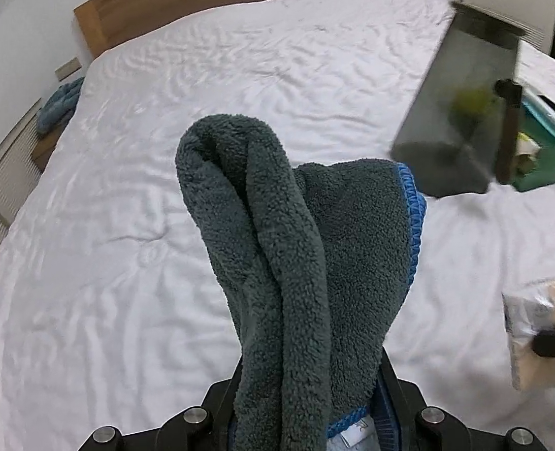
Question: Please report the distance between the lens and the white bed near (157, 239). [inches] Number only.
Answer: 13.8

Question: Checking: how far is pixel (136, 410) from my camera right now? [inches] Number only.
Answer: 8.7

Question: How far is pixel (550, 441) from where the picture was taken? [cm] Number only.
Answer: 13.3

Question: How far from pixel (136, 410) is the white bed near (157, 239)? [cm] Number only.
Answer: 19.2

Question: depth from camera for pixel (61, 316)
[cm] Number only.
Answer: 30.8

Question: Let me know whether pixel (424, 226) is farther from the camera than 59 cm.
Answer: no

